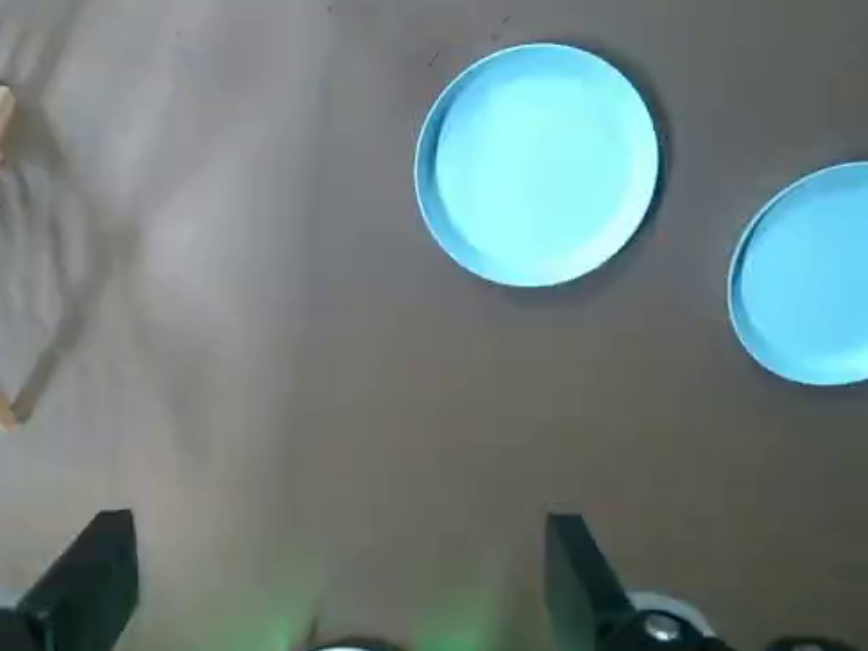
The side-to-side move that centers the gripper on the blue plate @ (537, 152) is thirteen centimetres right.
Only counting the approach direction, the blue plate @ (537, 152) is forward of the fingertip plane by forty centimetres.
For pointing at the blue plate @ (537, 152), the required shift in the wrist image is up.
